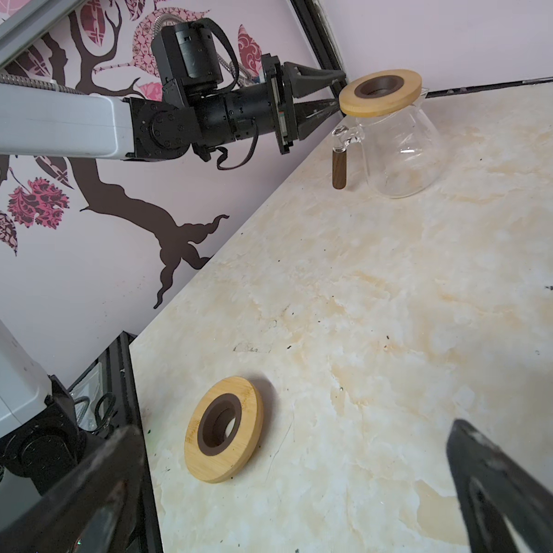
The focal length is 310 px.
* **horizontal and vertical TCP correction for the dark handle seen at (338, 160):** Right by 7.3 cm, up by 0.8 cm.
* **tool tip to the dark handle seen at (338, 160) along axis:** 41.2 cm.
